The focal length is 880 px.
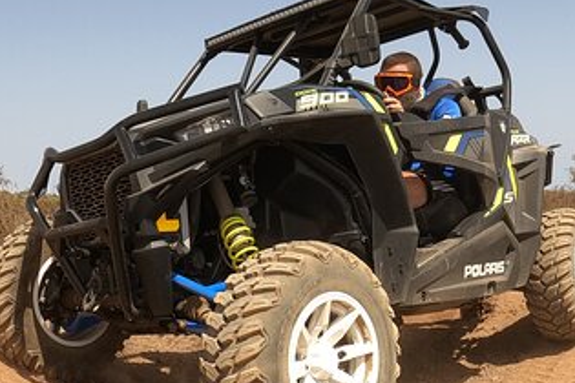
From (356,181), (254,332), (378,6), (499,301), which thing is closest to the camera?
(254,332)

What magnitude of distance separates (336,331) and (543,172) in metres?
3.17

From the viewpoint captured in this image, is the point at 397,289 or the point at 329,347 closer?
the point at 329,347

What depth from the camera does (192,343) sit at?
290 inches

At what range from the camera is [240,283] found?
392 cm

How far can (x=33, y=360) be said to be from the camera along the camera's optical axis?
210 inches

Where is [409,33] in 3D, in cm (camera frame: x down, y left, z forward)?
(-122, -95, 680)

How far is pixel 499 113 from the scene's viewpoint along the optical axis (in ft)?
19.8

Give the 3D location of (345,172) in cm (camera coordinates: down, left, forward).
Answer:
(-10, -32, 482)

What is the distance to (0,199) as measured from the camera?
11.6 metres

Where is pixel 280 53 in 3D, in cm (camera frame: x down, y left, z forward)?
(-78, 4, 504)

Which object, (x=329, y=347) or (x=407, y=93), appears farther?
(x=407, y=93)

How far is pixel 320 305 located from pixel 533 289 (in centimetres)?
299

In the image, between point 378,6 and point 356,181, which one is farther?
point 378,6

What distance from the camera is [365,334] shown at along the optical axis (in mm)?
4258

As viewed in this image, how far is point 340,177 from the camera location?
15.8 feet

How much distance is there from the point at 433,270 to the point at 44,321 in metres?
2.32

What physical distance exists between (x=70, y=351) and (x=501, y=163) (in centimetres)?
302

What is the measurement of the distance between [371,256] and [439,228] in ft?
3.64

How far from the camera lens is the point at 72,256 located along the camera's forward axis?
4914 millimetres

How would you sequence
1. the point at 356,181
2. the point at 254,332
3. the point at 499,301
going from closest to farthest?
the point at 254,332 → the point at 356,181 → the point at 499,301

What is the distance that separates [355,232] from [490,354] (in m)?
2.69

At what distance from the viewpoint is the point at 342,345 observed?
4.31m
